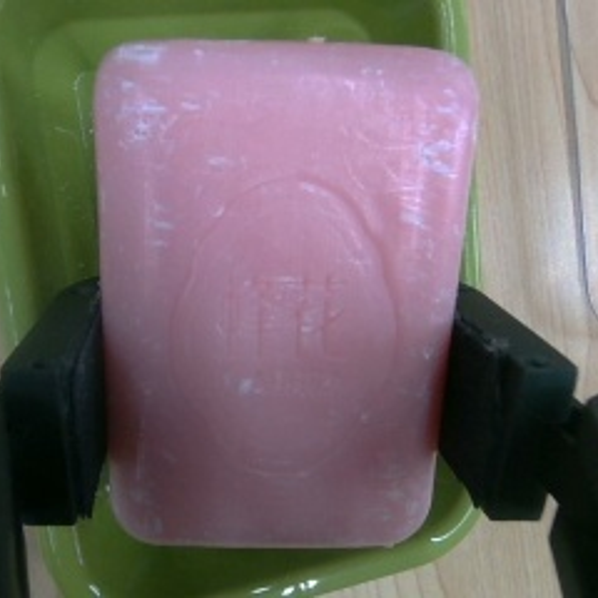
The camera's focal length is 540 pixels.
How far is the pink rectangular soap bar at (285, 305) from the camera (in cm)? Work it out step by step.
Real size ≈ 6.7 cm
Edges: (285, 46), (285, 546)
Size in pixels = 546 - 46 = 500 px
Depth = focal length · real size / size in pixels = 540 · 6.7 / 500 = 7.2 cm
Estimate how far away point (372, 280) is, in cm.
6.8
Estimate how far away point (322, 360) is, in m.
0.07
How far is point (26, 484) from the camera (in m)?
0.07
